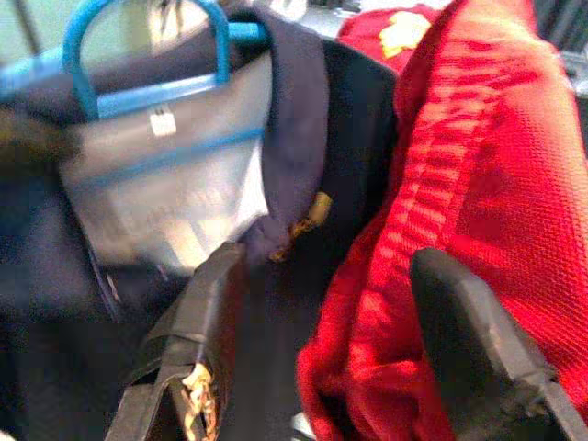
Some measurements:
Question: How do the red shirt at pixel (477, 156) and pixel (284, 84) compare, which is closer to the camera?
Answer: the red shirt at pixel (477, 156)

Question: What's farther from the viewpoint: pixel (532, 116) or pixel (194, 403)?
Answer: pixel (532, 116)

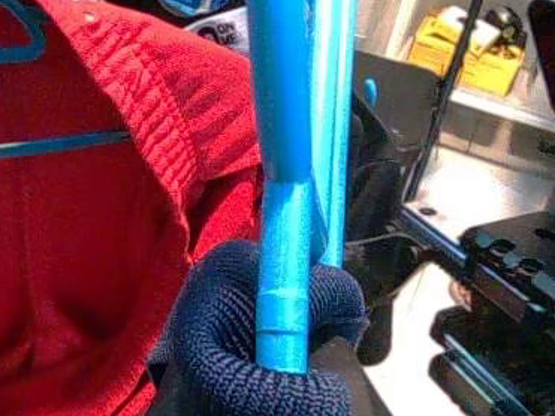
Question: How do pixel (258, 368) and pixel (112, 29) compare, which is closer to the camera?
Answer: pixel (258, 368)

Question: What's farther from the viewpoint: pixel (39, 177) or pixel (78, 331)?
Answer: pixel (78, 331)

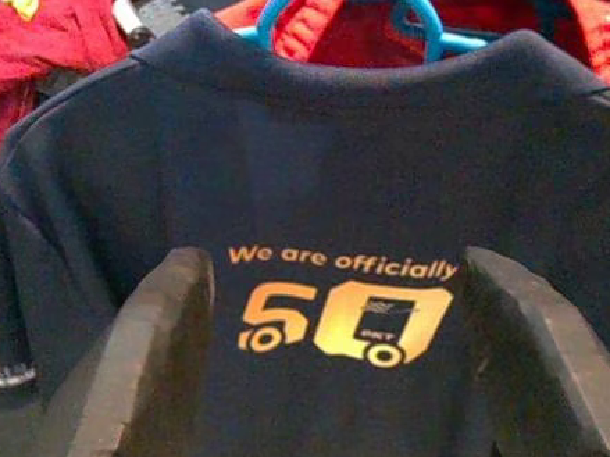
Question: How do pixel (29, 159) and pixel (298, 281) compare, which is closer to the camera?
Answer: pixel (29, 159)

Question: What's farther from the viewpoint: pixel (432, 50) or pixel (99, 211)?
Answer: pixel (99, 211)

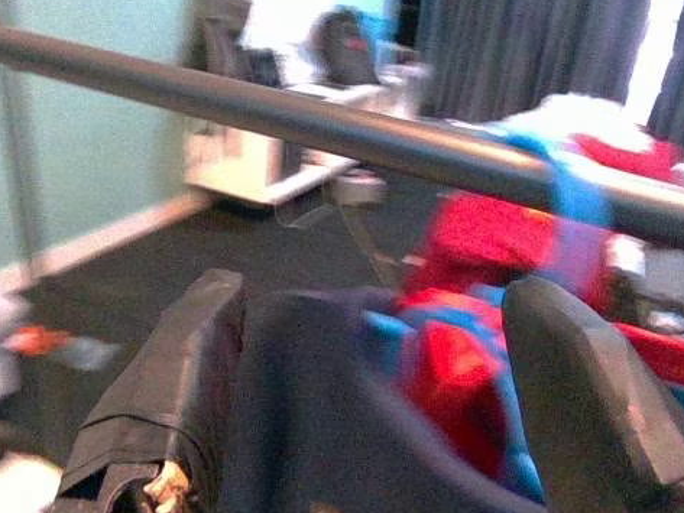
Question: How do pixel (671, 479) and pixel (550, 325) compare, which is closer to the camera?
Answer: pixel (671, 479)

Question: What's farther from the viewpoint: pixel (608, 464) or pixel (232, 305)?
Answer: pixel (232, 305)

